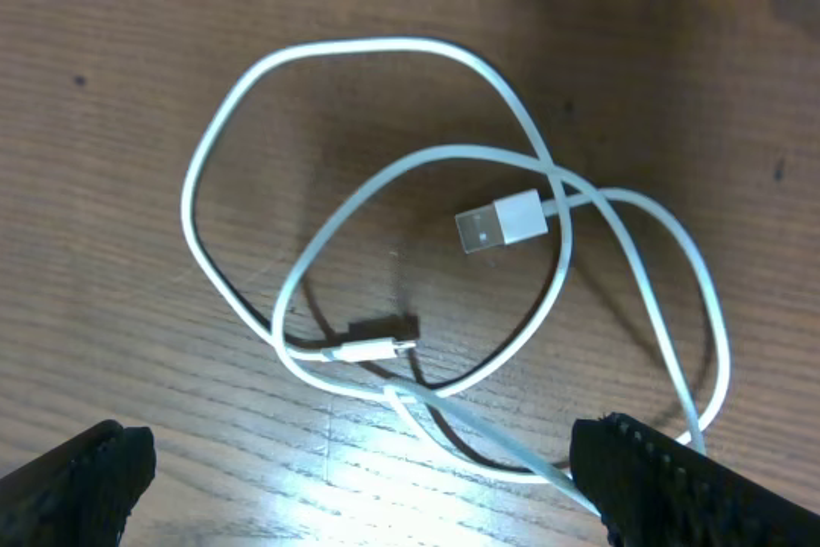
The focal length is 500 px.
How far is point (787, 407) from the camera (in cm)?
14.9
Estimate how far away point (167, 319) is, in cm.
16.9
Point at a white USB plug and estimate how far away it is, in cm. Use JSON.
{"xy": [504, 222], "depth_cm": 15.2}
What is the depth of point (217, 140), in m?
0.16
